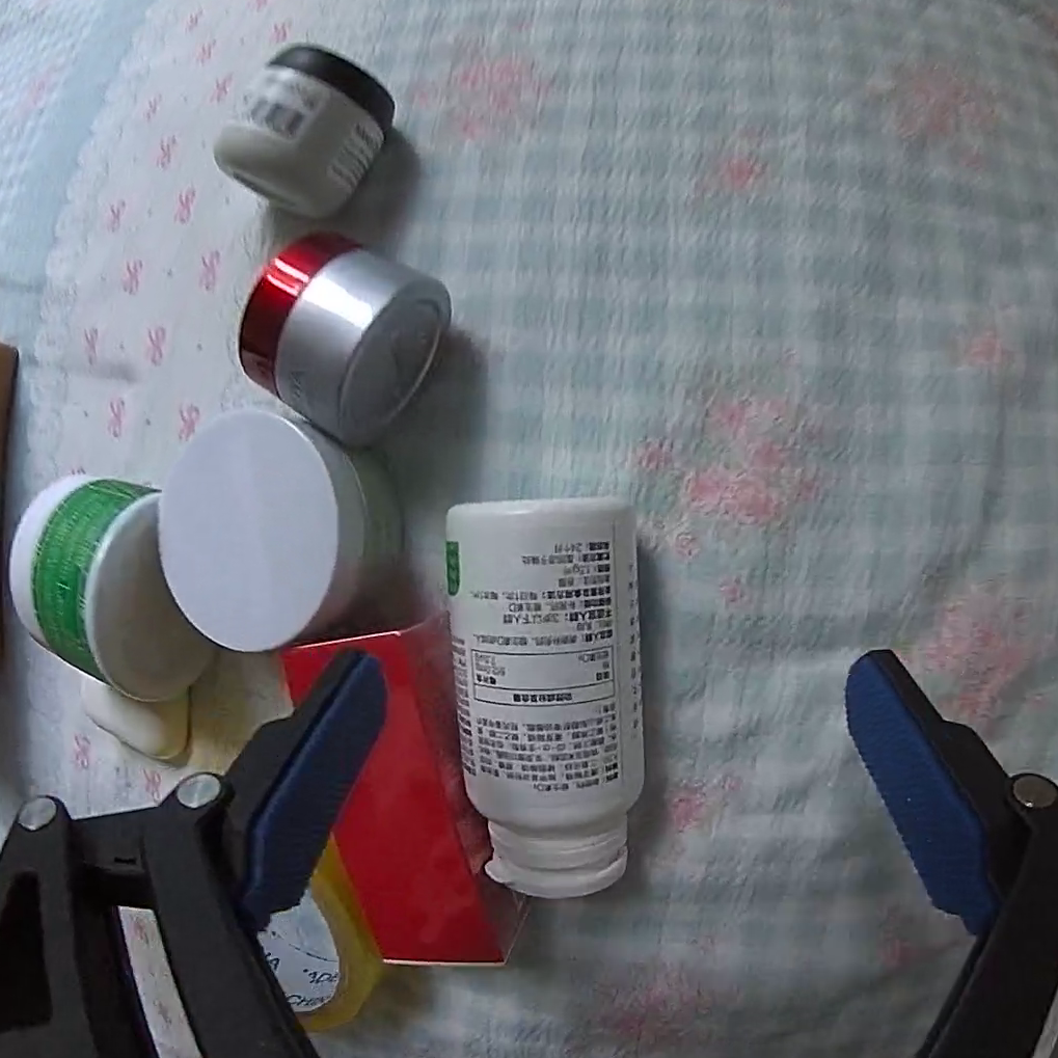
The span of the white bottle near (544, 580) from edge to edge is 0.046 metres.
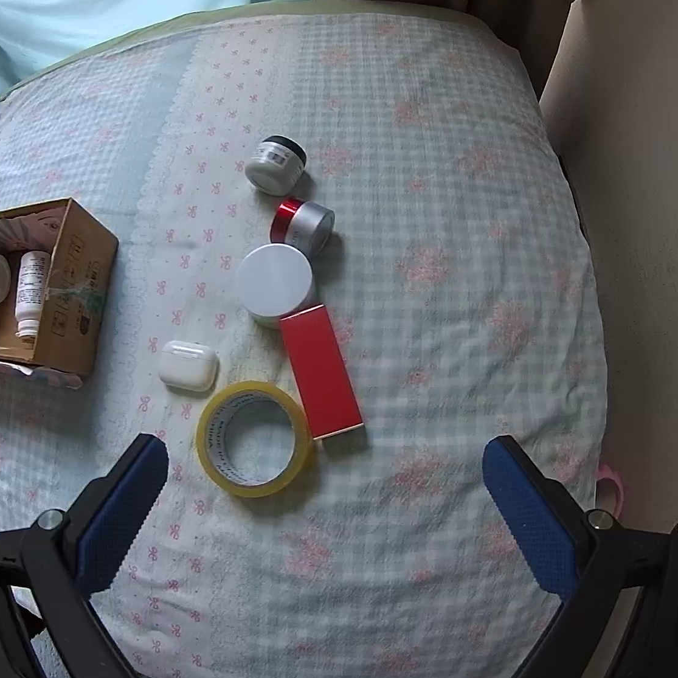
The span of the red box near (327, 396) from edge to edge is 0.040 metres.
